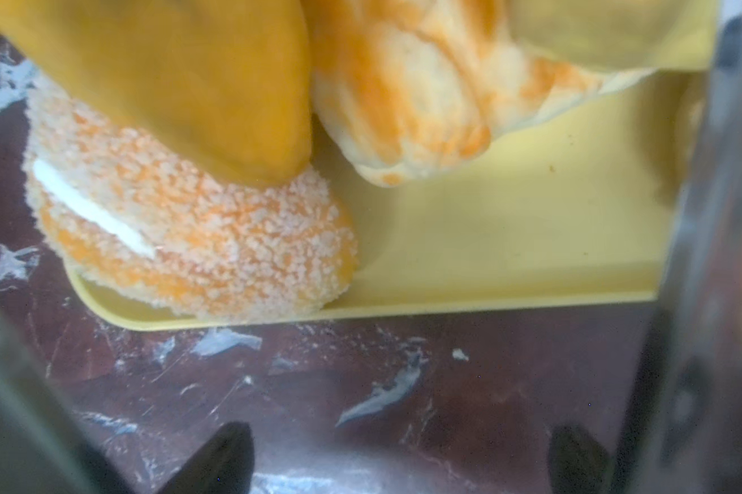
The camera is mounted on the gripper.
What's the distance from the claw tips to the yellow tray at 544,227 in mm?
Roughly 78 mm.

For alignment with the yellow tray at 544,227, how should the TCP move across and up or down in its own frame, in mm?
Right by 49 mm, up by 29 mm.

